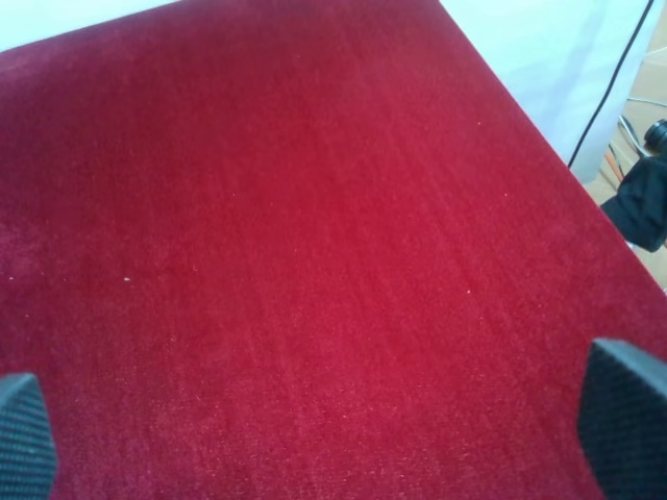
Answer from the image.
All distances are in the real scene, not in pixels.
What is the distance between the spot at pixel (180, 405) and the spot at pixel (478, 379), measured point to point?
0.179 metres

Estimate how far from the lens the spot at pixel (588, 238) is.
0.434 metres

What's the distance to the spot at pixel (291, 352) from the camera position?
0.400 metres

